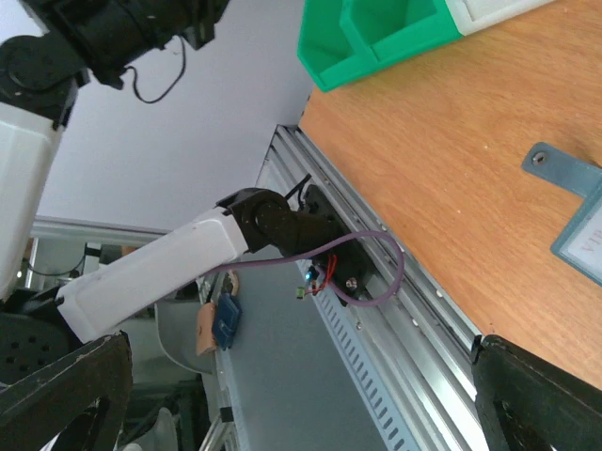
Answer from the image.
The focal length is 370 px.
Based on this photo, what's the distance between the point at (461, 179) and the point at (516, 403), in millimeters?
295 mm
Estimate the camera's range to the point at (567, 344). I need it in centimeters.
24.8 cm
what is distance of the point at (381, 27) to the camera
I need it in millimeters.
416 mm
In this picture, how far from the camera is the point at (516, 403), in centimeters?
7.6 cm
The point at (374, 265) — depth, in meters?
0.432 m
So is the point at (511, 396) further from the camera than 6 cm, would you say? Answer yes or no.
yes
